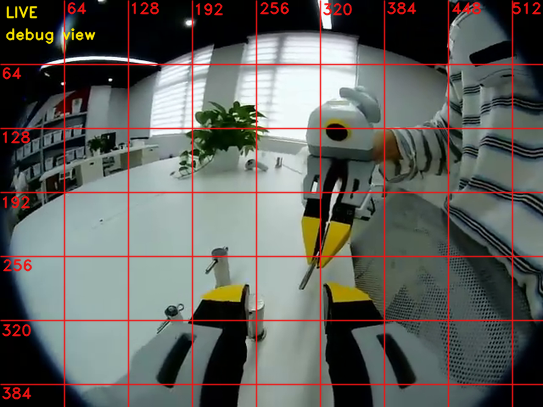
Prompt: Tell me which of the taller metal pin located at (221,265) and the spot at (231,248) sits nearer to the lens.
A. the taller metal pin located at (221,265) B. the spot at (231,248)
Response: A.

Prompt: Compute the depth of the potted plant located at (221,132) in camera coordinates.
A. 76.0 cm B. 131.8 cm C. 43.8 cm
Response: A.

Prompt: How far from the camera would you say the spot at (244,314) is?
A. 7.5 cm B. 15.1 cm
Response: A.

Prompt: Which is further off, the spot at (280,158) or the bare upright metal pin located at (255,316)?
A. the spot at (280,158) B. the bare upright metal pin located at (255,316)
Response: A.

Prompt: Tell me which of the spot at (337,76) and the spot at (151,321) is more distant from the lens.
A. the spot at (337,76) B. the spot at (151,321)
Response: A.

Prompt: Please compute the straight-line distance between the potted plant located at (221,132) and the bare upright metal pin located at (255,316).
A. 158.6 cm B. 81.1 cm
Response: B.

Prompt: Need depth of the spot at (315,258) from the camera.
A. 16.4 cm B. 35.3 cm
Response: A.

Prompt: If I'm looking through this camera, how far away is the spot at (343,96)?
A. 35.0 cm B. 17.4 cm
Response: B.

